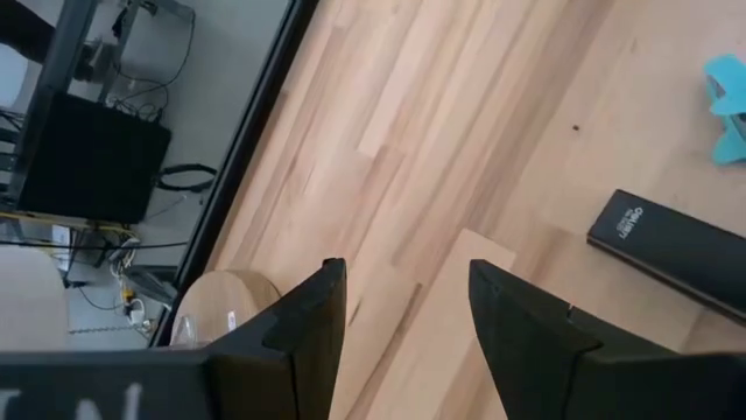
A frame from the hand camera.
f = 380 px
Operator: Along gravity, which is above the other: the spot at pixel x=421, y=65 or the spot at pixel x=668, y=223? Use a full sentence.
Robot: Of the spot at pixel x=421, y=65 and the spot at pixel x=668, y=223, the spot at pixel x=668, y=223 is higher.
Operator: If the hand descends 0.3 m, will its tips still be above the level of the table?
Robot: nope
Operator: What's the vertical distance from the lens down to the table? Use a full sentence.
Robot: The lens's height over the table is 0.255 m.
